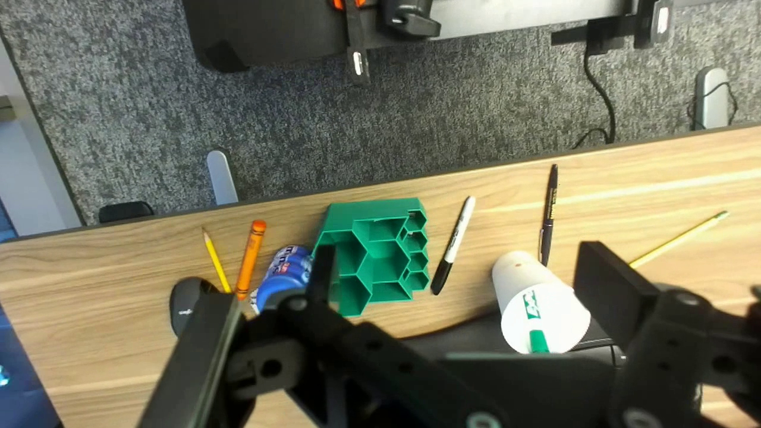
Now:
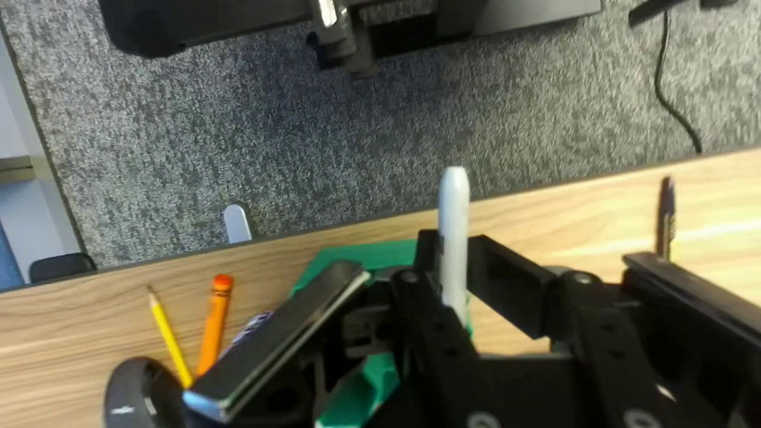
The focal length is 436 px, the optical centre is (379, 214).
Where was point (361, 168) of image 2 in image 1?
[334, 121]
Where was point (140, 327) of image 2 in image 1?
[193, 256]
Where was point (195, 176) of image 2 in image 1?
[178, 123]
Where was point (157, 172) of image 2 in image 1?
[140, 117]
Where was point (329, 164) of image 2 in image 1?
[304, 117]
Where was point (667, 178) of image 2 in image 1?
[554, 165]
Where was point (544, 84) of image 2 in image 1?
[495, 55]
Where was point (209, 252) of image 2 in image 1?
[248, 204]
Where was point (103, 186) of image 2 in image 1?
[86, 128]
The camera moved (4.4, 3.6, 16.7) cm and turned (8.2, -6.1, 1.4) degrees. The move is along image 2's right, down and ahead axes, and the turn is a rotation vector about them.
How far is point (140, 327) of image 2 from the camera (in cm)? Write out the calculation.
In image 1: (193, 256)
Lens distortion: small
With the camera's turn undone = (193, 256) rotated by (-8.2, 6.1, -1.4) degrees = (244, 321)
Shift in x = 244 - 140 = 104 px
Pixels from centre = 244 - 379 = -135 px
Depth = (focal length * move right - pixels from centre * move ahead) / shift = (436 * 4.4 - (-135) * 16.7) / 104 = (1918.4 - (-2254.5)) / 104 = 4172.9 / 104 = 40.1 cm
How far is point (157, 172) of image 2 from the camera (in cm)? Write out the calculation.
In image 1: (140, 117)
Lens distortion: small
With the camera's turn undone = (140, 117) rotated by (-8.2, 6.1, -1.4) degrees = (200, 189)
Shift in x = 200 - 157 = 43 px
Pixels from centre = 200 - 379 = -179 px
Depth = (focal length * move right - pixels from centre * move ahead) / shift = (436 * 4.4 - (-179) * 16.7) / 43 = (1918.4 - (-2989.3)) / 43 = 4907.7 / 43 = 114.1 cm
